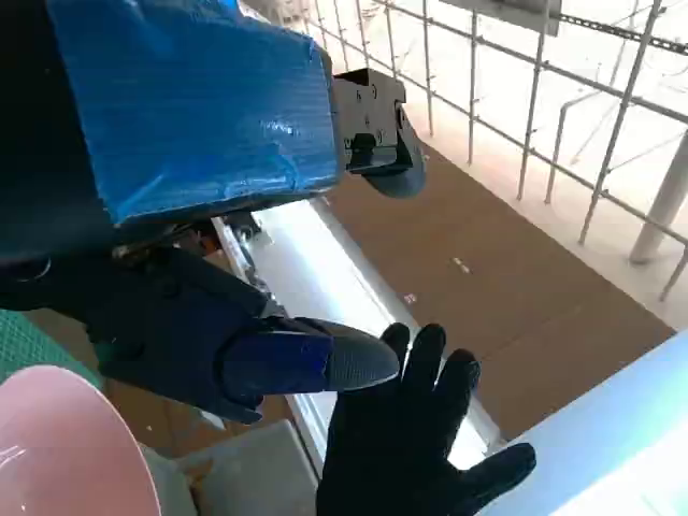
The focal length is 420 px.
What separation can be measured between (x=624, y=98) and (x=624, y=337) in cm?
138.5

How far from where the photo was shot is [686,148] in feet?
6.781

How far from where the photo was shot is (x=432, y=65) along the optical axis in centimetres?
357.7

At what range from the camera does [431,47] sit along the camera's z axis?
3513 mm

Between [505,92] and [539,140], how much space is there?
43.8 centimetres

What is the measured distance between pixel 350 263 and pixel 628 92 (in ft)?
6.048

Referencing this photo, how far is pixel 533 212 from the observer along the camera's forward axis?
2.794 m

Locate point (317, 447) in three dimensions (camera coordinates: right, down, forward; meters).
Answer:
(-0.098, 0.732, 1.643)

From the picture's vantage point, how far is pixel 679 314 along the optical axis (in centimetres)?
213.2

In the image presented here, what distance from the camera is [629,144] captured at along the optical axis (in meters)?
2.426

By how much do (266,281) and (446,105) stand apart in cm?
216.2

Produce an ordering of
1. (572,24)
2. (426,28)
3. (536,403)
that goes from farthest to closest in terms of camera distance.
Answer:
(426,28), (572,24), (536,403)

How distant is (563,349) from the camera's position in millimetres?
1856

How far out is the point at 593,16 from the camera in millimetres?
2343

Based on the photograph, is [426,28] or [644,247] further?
[426,28]

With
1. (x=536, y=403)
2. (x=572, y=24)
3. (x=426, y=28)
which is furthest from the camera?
(x=426, y=28)

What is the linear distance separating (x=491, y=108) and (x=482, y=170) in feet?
1.577

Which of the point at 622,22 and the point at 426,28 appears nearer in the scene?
the point at 622,22

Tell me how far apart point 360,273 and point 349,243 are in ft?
0.806

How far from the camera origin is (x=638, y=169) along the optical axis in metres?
2.427

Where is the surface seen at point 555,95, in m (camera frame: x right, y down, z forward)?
(1.373, -1.069, 2.702)

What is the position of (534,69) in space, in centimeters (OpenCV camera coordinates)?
(126.5, -126.0, 275.5)

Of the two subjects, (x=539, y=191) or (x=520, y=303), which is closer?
(x=520, y=303)
